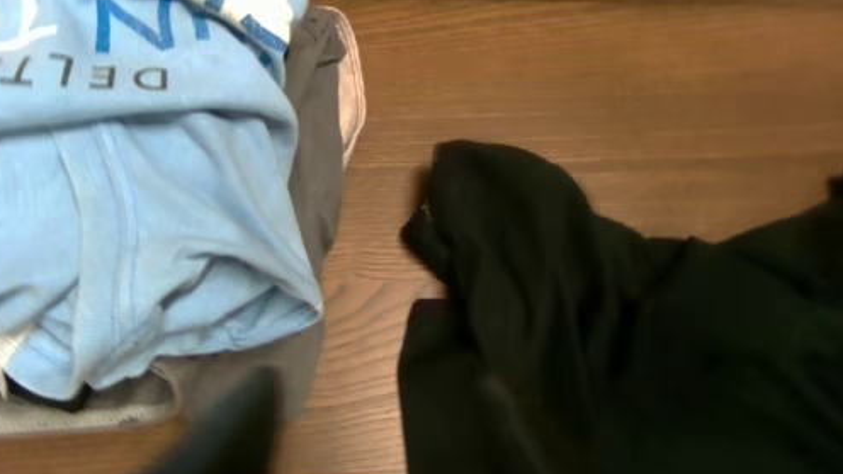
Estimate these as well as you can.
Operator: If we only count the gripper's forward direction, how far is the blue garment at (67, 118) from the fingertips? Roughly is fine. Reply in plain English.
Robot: It's 126 millimetres.
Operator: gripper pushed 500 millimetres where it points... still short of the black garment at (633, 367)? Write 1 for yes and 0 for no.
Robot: 0
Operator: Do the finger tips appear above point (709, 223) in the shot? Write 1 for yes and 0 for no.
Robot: 0.
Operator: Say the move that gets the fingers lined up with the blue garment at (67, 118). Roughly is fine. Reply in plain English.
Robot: Roughly 118 millimetres left and 9 millimetres up.
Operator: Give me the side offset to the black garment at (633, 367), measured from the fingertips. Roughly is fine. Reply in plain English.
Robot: Close to 168 millimetres right.
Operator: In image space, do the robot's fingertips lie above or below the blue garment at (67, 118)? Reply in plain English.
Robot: In the photo, the robot's fingertips are below the blue garment at (67, 118).
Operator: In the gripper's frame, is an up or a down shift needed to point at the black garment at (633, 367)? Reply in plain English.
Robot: Shift down.
